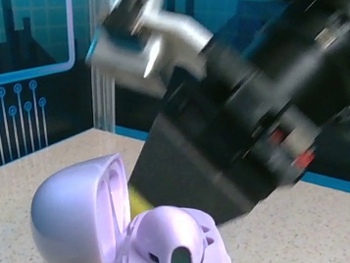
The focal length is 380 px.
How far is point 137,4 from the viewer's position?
0.19m

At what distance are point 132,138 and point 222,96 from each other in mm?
686

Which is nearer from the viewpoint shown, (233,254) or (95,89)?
(233,254)

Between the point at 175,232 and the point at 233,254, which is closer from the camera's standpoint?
the point at 175,232

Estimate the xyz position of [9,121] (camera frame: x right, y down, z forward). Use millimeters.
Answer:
(-314, -19, 722)

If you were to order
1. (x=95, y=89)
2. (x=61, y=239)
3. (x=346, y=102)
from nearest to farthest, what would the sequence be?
(x=61, y=239) < (x=346, y=102) < (x=95, y=89)

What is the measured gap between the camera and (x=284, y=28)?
183mm

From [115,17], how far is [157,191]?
0.297 ft

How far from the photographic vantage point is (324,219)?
0.56 meters

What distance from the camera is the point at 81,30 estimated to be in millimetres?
844

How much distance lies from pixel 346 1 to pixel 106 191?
0.510 feet

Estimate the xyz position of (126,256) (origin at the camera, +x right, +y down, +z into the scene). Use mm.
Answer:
(-9, 23, 68)

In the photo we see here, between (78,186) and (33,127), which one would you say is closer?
(78,186)

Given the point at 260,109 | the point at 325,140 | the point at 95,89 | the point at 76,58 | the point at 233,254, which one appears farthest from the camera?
the point at 95,89

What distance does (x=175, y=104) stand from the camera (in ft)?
0.56

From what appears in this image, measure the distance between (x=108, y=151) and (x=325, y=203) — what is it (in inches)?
16.41

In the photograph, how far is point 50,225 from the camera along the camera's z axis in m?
0.06

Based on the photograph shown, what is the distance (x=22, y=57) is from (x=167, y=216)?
731mm

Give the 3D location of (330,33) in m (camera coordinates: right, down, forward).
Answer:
(0.070, -0.044, 0.175)

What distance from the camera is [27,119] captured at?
76.0 centimetres

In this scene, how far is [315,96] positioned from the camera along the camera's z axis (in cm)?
17.4

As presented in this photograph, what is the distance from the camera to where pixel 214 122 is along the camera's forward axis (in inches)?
6.66
